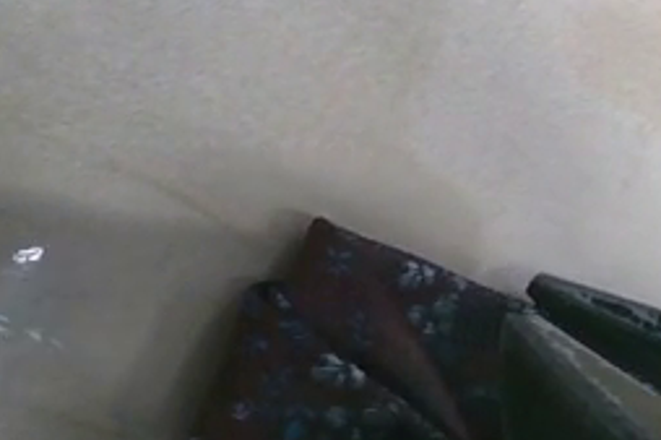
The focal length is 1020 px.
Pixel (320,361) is 0.9 inches above the table.
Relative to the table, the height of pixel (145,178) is 0.0 inches.
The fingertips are 1.4 inches off the table.
